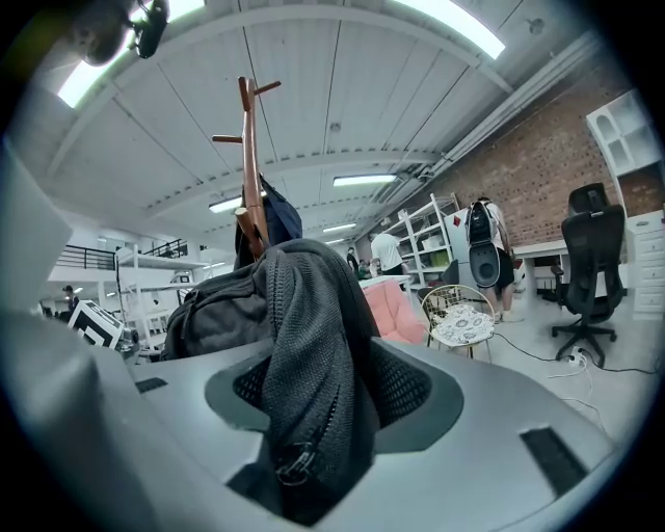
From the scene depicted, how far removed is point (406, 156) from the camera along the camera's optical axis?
2325 millimetres

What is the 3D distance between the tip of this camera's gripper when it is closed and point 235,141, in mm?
457

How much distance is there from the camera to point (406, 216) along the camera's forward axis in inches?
133.18

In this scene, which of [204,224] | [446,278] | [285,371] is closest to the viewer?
[285,371]

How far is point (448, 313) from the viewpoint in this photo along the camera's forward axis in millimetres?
1102

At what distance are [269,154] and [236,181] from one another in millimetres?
649

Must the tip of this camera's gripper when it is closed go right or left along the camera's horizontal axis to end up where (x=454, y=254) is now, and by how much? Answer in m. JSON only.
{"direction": "right", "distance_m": 2.184}

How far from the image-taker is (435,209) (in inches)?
100.26

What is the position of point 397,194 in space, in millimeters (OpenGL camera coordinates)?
(1655, 1784, -3700)

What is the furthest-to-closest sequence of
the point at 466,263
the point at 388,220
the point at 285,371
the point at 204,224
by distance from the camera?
the point at 388,220 > the point at 204,224 > the point at 466,263 > the point at 285,371

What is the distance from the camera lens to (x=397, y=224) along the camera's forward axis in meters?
3.717

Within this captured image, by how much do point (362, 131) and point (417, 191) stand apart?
2.346 metres

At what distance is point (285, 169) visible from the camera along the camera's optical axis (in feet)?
6.935

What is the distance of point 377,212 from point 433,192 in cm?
198.1

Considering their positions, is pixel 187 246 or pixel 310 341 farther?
pixel 187 246

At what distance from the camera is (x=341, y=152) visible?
7.329 feet

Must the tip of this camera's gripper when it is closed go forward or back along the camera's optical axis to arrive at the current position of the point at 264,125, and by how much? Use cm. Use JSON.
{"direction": "forward", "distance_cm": 130.0}

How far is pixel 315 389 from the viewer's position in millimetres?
68

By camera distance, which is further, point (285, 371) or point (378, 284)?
point (378, 284)

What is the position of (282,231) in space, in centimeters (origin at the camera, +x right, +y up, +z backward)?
(-10.6, 6.8, -31.3)

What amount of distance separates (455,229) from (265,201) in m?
3.047

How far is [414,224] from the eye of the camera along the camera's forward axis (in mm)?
3586

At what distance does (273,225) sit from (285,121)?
201.7cm

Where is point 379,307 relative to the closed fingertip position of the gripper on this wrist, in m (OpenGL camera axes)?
(0.454, -0.360, -1.340)

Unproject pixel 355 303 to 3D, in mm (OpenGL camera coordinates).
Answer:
(15, -26, -100)

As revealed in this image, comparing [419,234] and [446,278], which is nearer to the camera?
[446,278]

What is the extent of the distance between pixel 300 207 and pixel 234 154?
2317 millimetres
